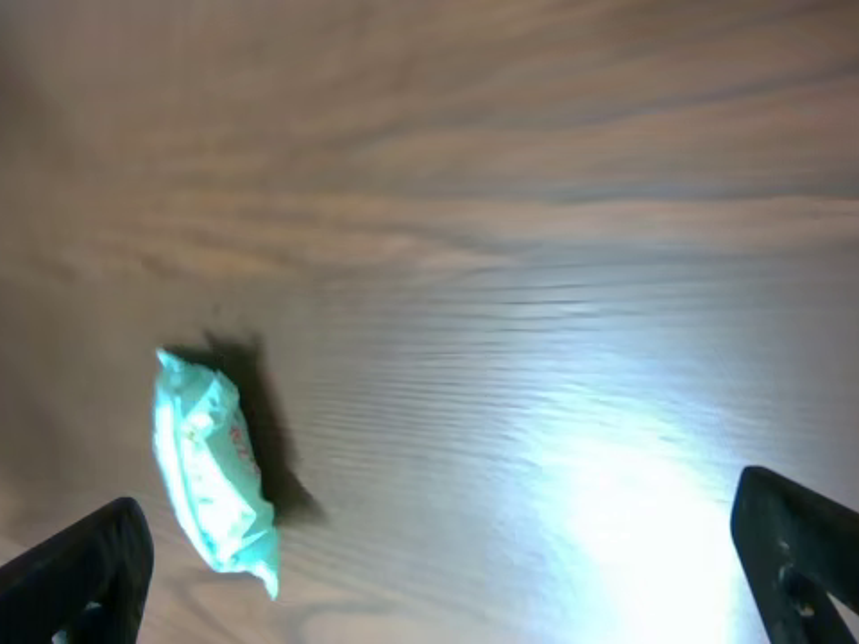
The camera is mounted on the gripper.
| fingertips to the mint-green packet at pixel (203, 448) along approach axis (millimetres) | 153 |
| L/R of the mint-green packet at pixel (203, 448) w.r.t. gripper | left |
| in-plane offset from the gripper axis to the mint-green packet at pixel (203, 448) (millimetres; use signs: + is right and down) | [-105, 99] |
